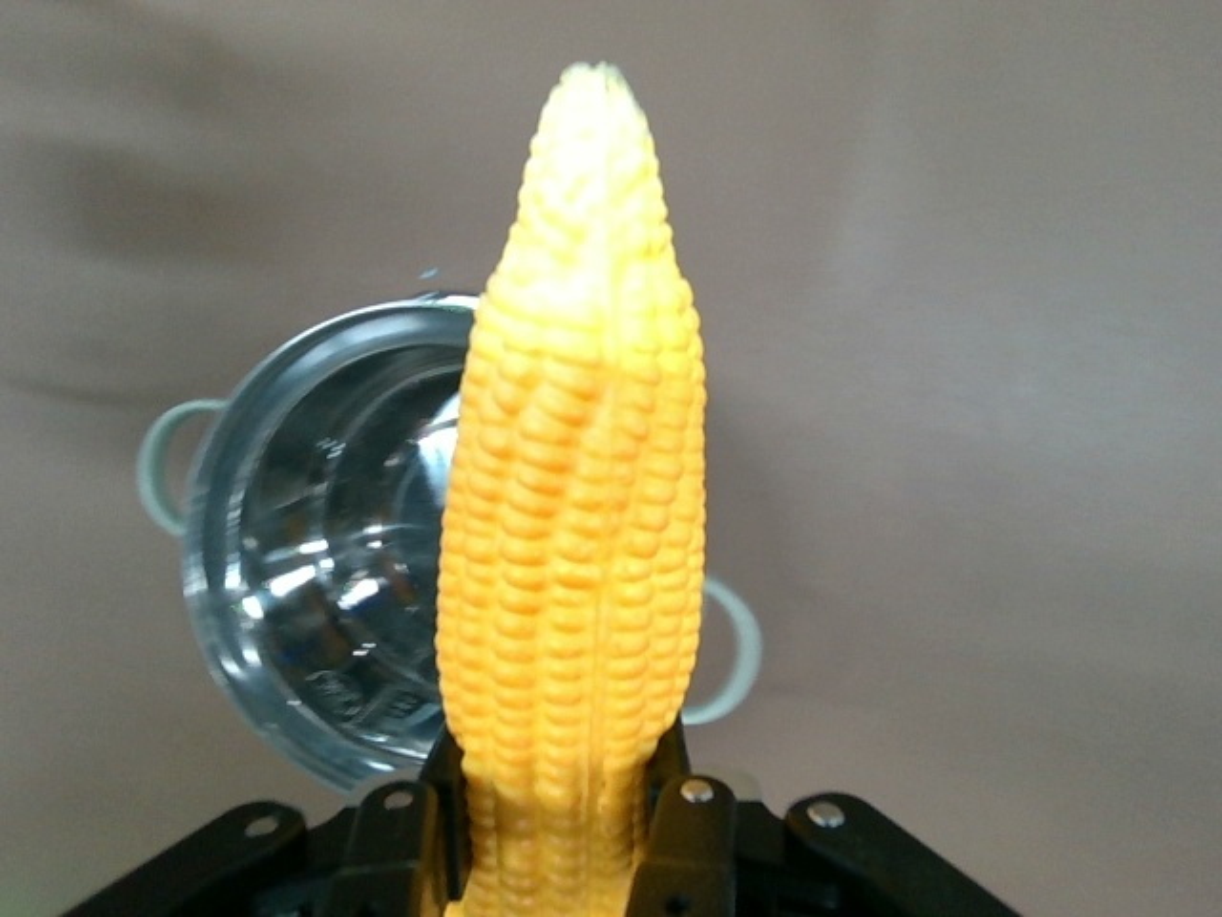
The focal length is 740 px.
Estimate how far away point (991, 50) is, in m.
0.416
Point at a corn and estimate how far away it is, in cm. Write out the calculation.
Location: (575, 505)
Opposite edges: (449, 486), (703, 498)
Apparent size = sqrt((703 - 449)**2 + (498 - 486)**2) = 254 px
Real size ~ 4.1 cm
Distance from the camera = focal length * real size / apparent size = 740 * 4.1 / 254 = 11.9 cm
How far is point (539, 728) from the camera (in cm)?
12.3
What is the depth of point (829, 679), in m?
0.455
